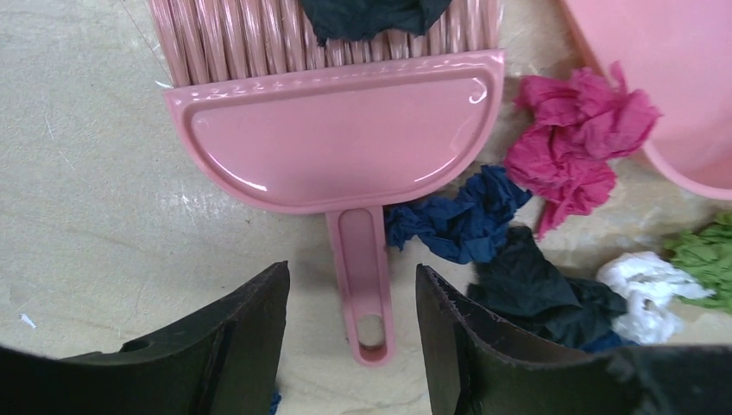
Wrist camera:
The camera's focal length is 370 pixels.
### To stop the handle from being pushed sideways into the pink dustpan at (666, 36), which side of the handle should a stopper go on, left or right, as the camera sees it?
right

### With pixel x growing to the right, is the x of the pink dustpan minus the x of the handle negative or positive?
positive

